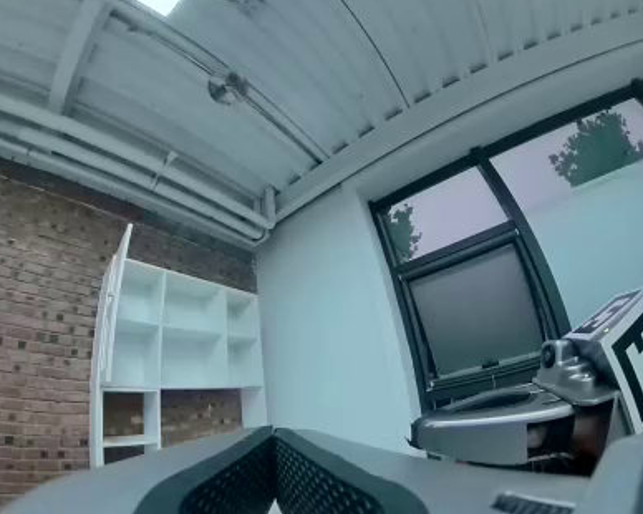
1. If I'm looking through this camera, how far away is the surface at (x=491, y=271)? (in metres) No need to be exact. Answer in a sentence.
From the lens, the surface at (x=491, y=271) is about 1.6 m away.
2. Using depth, how far is the surface at (x=398, y=111) from the surface at (x=242, y=73)? (in metres) No need to be exact. Answer in a sentence.
The surface at (x=398, y=111) and the surface at (x=242, y=73) sit about 1.1 m from each other.
3. Say how far the surface at (x=295, y=403) is from the surface at (x=88, y=455). (in metres) No need to be exact. Answer in a sentence.
Going straight from the surface at (x=295, y=403) to the surface at (x=88, y=455) covers 1.4 m.
4. From where this photo was taken, how far away is the surface at (x=348, y=206)? (in metres) No need to be exact. Answer in a sentence.
The depth of the surface at (x=348, y=206) is 1.9 m.
5. What's the camera depth reading for the surface at (x=88, y=455)? (in metres) No need to be exact. Answer in a sentence.
The camera sees the surface at (x=88, y=455) at a depth of 0.7 m.
6. What's the distance between the surface at (x=491, y=271) and the surface at (x=348, y=206)? (in metres) No need to be exact. Answer in a sentence.
A straight line from the surface at (x=491, y=271) to the surface at (x=348, y=206) would be 1.1 m long.
